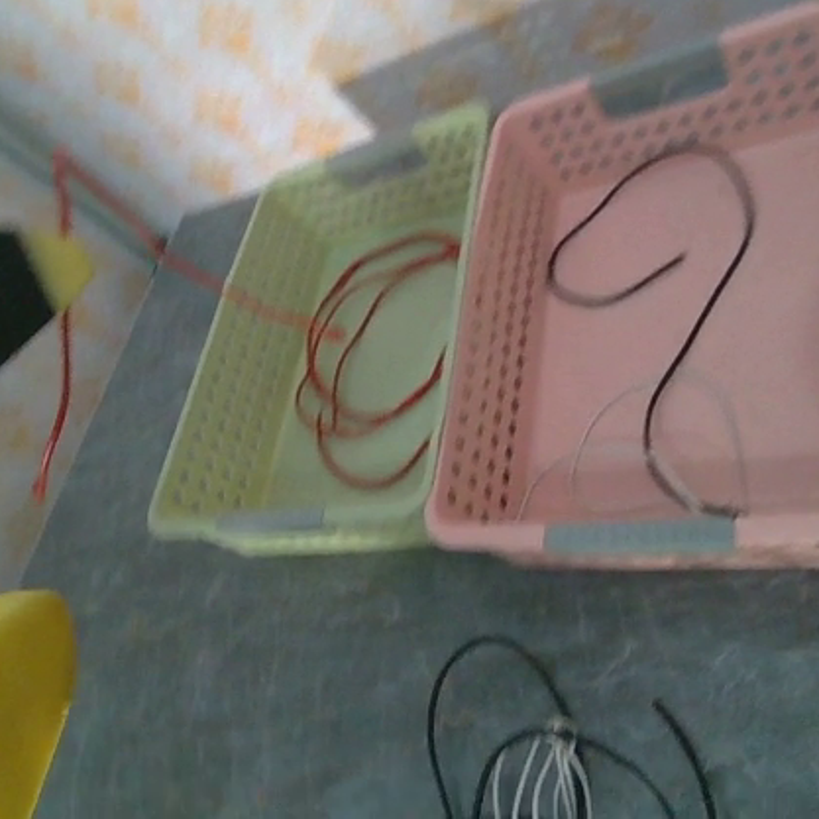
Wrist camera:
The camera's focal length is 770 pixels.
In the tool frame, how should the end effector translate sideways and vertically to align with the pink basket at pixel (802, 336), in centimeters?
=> Go 18.2 centimeters to the right and 10.1 centimeters down.
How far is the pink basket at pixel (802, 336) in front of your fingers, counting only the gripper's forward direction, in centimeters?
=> 29.3 centimeters along the approach axis.
